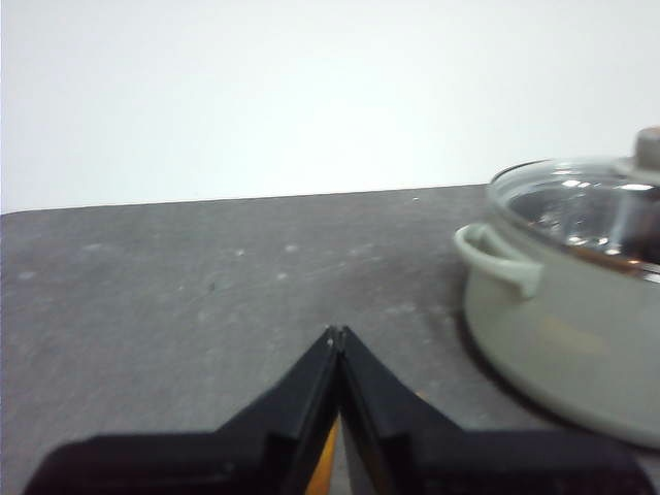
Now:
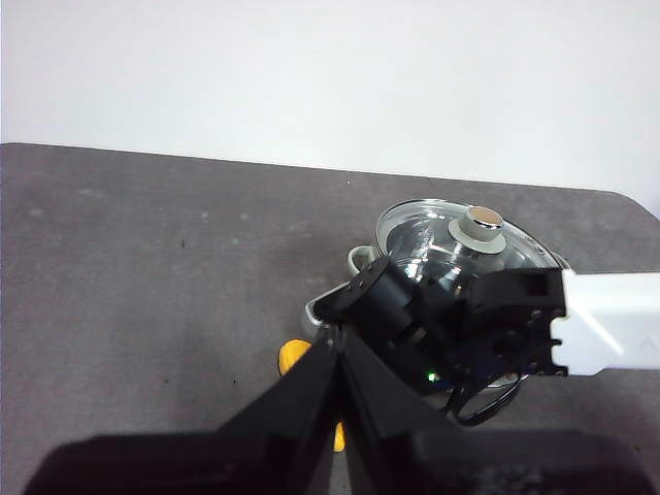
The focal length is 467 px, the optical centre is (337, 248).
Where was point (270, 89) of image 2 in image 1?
[303, 99]
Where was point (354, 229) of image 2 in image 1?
[437, 244]
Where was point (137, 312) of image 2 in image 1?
[144, 382]
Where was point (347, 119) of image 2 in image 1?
[400, 122]
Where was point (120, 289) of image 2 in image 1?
[121, 352]
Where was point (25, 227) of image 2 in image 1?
[8, 293]
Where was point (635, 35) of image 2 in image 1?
out of view
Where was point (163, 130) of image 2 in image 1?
[186, 171]
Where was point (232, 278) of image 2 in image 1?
[282, 321]
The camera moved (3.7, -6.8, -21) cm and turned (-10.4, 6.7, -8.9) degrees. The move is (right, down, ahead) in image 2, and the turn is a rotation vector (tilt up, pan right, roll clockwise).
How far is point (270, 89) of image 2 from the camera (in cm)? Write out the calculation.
Same point in image 1: (303, 99)
Lens distortion: small
Corrected for the turn = (303, 99) rotated by (10.4, -6.7, 8.9) degrees = (275, -12)
Shift in y = -12 - 89 = -101 px
Pixels from centre = -12 - 248 = -260 px
Depth = (focal length · move down - pixels from centre · move ahead) / shift = (467 · (-6.8) - (-260) · (-21)) / (-101) = (-3175.6 - 5460) / (-101) = -8635.6 / (-101) = 85.5 cm
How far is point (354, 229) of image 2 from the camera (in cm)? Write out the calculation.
Same point in image 1: (437, 244)
Lens distortion: small
Corrected for the turn = (437, 244) rotated by (10.4, -6.7, 8.9) degrees = (388, 171)
Shift in y = 171 - 229 = -58 px
Pixels from centre = 171 - 248 = -77 px
Depth = (focal length · move down - pixels from centre · move ahead) / shift = (467 · (-6.8) - (-77) · (-21)) / (-58) = (-3175.6 - 1617) / (-58) = -4792.6 / (-58) = 82.6 cm
